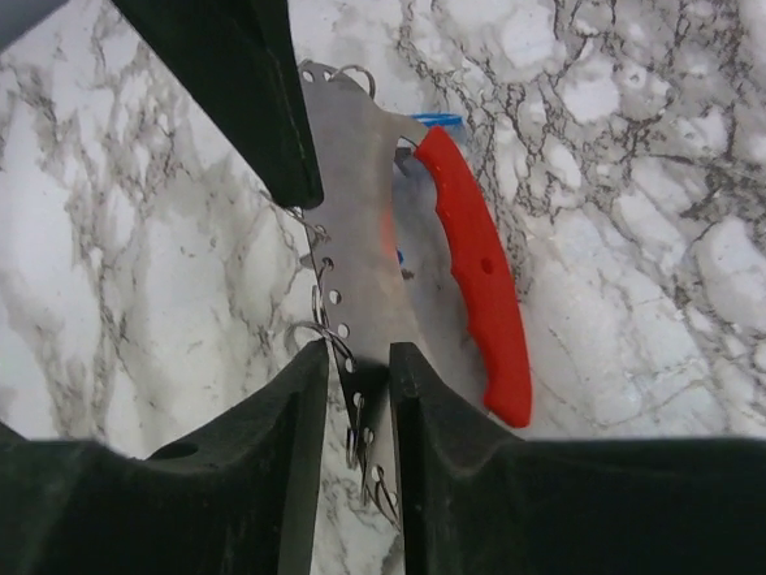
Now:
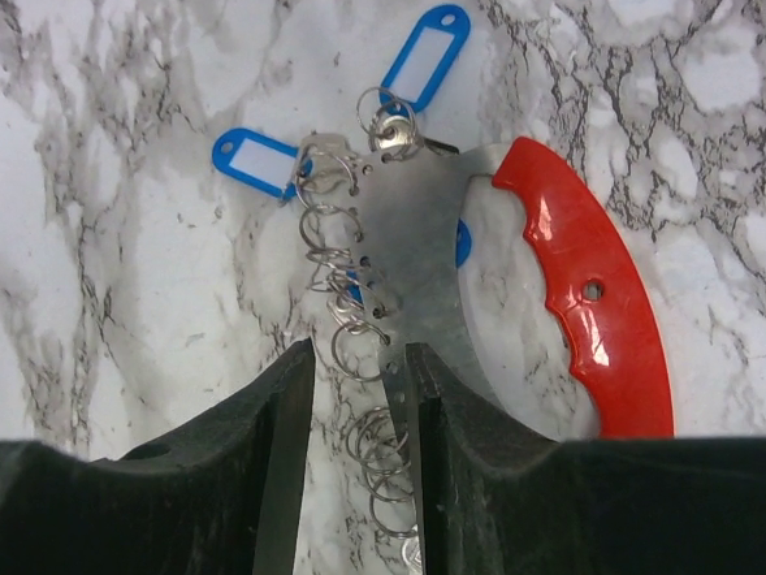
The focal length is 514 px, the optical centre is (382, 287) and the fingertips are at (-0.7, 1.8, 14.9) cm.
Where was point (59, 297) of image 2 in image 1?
[82, 326]
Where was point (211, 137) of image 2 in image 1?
[206, 184]
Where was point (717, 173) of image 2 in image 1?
[594, 167]
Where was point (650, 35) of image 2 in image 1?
[537, 73]
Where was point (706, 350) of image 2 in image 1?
[600, 303]
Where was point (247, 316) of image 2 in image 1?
[238, 322]
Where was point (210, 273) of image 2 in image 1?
[206, 291]
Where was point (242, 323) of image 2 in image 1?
[233, 328]
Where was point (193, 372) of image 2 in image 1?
[193, 374]
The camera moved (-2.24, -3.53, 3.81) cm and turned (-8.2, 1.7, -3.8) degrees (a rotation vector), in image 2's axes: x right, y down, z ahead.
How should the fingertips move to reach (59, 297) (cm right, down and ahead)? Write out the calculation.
In image 1: (82, 326)
Lens distortion: small
Without the rotation = (82, 326) rotated by (8.2, -1.7, 3.8) degrees = (61, 231)
Shift in y = 231 - 297 = -66 px
Pixels from centre = 231 - 287 = -56 px
Depth = (focal length * move down - pixels from centre * move ahead) / shift = (514 * (-3.53) - (-56) * 3.81) / (-66) = (-1814.42 - (-213.36)) / (-66) = -1601.06 / (-66) = 24.3 cm
Right of the camera ≈ -15.5 cm
Down from the camera ≈ 0.5 cm
From the fingertips = (right, down, depth) - fingertips = (-15.5, 0.5, 24.3) - (-0.7, 1.8, 14.9) = (-14.8, -1.3, 9.4) cm
If I closed now, would that point be between the fingertips? no
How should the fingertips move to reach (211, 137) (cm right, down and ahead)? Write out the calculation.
In image 1: (206, 184)
Lens distortion: small
Without the rotation = (206, 184) rotated by (8.2, -1.7, 3.8) degrees = (191, 90)
Shift in y = 90 - 137 = -47 px
Pixels from centre = 90 - 287 = -197 px
Depth = (focal length * move down - pixels from centre * move ahead) / shift = (514 * (-3.53) - (-197) * 3.81) / (-47) = (-1814.42 - (-750.57)) / (-47) = -1063.85 / (-47) = 22.6 cm
Right of the camera = (x - centre x) * depth / focal length = (211 - 382) * 22.6 / 514 = -7.5 cm
Down from the camera = (y - centre y) * depth / focal length = (137 - 287) * 22.6 / 514 = -6.6 cm
From the fingertips = (right, down, depth) - fingertips = (-7.5, -6.6, 22.6) - (-0.7, 1.8, 14.9) = (-6.8, -8.4, 7.7) cm
If I closed now, would that point be between the fingertips? no
